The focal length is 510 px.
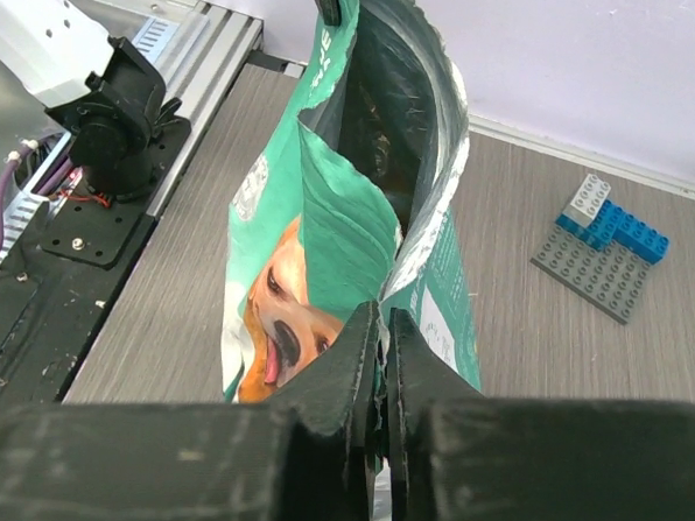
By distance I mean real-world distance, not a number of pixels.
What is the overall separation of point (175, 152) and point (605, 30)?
1.727ft

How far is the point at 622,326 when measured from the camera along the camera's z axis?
541 mm

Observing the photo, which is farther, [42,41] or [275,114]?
[275,114]

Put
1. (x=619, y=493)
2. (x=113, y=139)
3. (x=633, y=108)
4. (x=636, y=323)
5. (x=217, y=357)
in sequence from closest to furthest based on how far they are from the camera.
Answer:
(x=619, y=493) < (x=113, y=139) < (x=217, y=357) < (x=636, y=323) < (x=633, y=108)

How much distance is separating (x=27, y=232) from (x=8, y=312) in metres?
0.080

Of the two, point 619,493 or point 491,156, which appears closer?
point 619,493

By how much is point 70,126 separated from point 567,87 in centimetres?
58.8

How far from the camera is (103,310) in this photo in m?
0.476

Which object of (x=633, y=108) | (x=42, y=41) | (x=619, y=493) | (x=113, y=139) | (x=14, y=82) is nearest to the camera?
(x=619, y=493)

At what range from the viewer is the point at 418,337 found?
4.55 inches

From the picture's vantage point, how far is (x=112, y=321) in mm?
471

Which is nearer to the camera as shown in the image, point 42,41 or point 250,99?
point 42,41

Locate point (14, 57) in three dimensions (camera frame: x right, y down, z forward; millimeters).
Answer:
(-241, -147, 385)

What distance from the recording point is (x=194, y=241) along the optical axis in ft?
1.716

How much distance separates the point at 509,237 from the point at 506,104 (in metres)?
0.239

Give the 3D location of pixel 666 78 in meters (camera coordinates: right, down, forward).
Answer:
(0.411, -0.235, 0.612)

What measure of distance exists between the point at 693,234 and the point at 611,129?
0.186 m

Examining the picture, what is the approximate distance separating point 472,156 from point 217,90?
327 millimetres

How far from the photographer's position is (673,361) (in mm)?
527

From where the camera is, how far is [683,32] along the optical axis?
0.561 meters

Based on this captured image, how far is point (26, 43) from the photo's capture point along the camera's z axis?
0.375 metres

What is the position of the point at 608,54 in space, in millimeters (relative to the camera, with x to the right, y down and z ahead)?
(329, -261, 607)

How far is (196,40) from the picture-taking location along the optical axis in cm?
66.3
